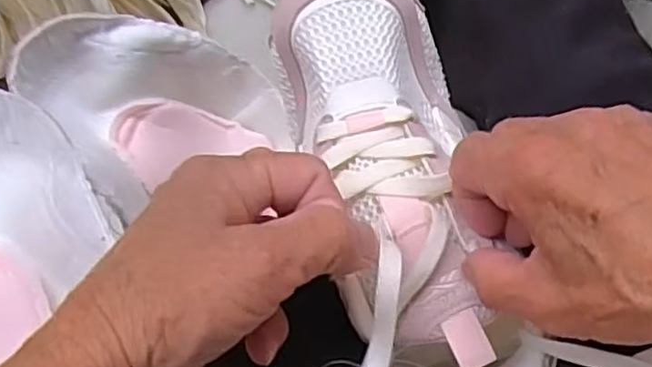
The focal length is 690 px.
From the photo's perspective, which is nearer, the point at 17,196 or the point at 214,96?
the point at 17,196

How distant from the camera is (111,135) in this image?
43.5 centimetres

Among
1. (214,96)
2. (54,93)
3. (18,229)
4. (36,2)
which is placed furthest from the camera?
(36,2)

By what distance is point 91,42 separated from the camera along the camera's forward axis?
424mm

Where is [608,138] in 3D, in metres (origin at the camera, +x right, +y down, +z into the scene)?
(0.092, -0.015, 0.216)

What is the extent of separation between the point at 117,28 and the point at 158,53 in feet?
0.09

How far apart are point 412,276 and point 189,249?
0.10 metres

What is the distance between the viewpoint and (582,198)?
0.21 metres

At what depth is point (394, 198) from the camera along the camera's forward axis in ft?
0.93

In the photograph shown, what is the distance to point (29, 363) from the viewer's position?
19.5cm

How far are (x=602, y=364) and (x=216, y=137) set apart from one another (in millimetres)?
299

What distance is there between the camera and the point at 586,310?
0.21 m

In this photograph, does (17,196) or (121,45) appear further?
(121,45)

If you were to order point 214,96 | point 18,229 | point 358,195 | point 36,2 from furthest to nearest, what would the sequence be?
point 36,2
point 214,96
point 18,229
point 358,195

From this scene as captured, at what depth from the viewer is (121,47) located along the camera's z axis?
0.43m

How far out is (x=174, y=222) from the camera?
0.22 m

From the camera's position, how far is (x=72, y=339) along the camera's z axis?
0.645ft

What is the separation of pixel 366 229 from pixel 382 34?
4.08 inches

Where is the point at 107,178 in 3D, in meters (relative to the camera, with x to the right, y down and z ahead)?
(-0.119, -0.002, 0.398)

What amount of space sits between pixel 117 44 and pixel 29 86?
56mm

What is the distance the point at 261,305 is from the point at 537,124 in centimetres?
10.7

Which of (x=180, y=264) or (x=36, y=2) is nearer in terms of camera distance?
(x=180, y=264)

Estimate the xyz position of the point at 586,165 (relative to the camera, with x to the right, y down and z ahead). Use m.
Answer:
(0.082, -0.006, 0.210)
